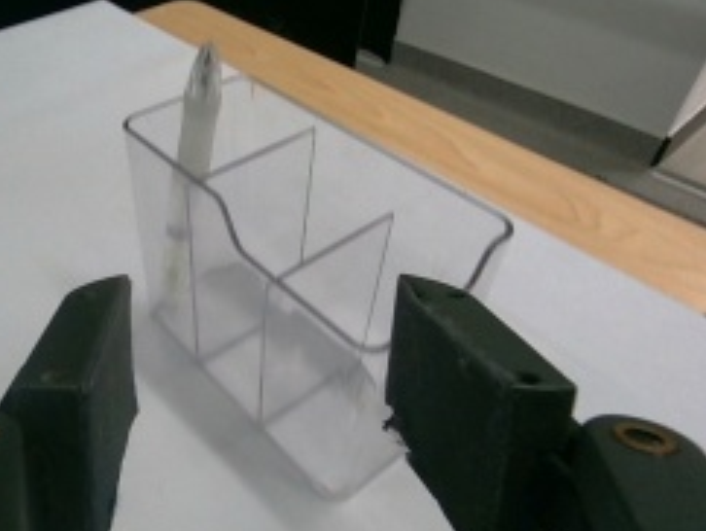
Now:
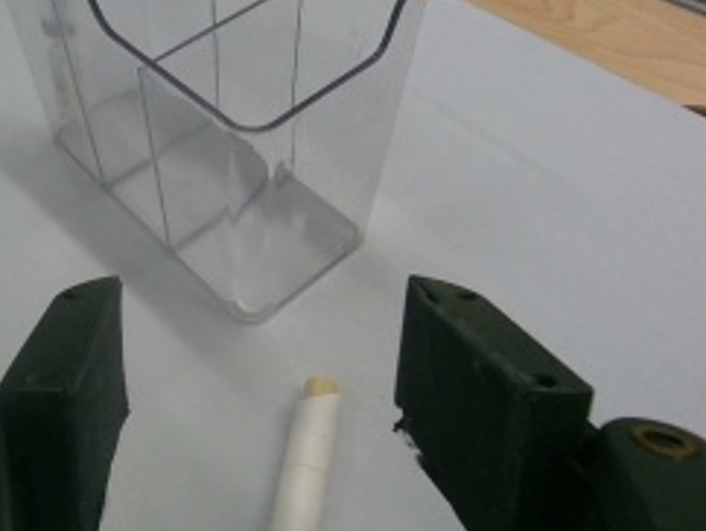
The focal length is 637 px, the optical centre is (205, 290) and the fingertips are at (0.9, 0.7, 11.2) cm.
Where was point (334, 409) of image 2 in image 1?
out of view
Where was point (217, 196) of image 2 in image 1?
[301, 378]
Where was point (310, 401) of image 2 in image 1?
out of view
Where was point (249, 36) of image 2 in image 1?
[348, 257]
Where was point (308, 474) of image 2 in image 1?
out of view
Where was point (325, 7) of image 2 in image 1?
[412, 233]
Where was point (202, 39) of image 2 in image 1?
[312, 265]
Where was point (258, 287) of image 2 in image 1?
[341, 467]
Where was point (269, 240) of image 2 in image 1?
[352, 424]
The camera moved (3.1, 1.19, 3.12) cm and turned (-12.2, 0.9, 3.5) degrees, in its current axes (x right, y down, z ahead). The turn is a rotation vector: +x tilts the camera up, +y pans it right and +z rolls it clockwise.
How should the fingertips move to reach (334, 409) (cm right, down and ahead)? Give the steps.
Same point in image 1: out of view, so can't triangulate
Depth ≈ 18.5 cm
Right of the camera = (x - centre x) * depth / focal length = (334 - 205) * 18.5 / 637 = 3.7 cm
Down from the camera = (y - centre y) * depth / focal length = (409 - 290) * 18.5 / 637 = 3.5 cm
From the fingertips = (right, down, depth) - fingertips = (3.7, 3.5, 18.5) - (0.9, 0.7, 11.2) = (2.8, 2.8, 7.3) cm
Between the fingers? no
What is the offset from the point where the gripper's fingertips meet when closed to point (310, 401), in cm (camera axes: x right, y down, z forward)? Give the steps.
Same point in image 1: out of view, so can't triangulate
Depth ≈ 18.5 cm
Right of the camera = (x - centre x) * depth / focal length = (310 - 205) * 18.5 / 637 = 3.0 cm
Down from the camera = (y - centre y) * depth / focal length = (401 - 290) * 18.5 / 637 = 3.2 cm
From the fingertips = (right, down, depth) - fingertips = (3.0, 3.2, 18.5) - (0.9, 0.7, 11.2) = (2.1, 2.5, 7.3) cm
Between the fingers? no
